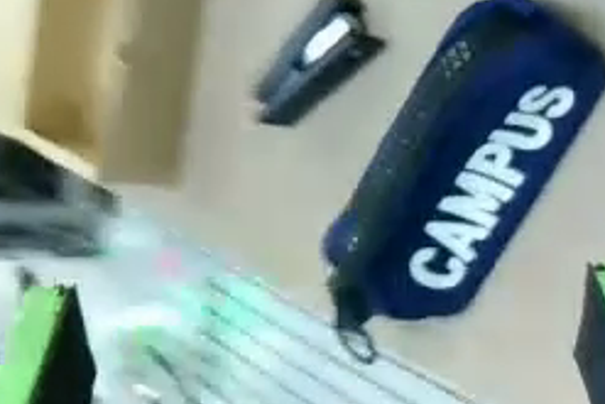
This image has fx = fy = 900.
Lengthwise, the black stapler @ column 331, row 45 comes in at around 4.6 inches.
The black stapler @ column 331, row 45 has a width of 2.0 inches.
